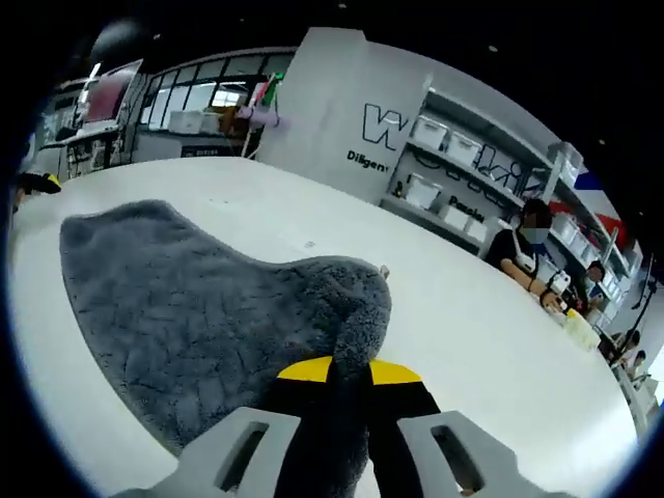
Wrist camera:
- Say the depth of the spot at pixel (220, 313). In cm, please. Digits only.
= 15.3
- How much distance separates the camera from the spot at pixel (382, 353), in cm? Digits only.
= 20.3
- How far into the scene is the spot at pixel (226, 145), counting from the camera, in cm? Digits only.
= 195.1
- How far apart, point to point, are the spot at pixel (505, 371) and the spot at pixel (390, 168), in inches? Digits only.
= 70.6
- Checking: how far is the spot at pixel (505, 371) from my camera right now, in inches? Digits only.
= 8.8
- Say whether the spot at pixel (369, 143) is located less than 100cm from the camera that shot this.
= no
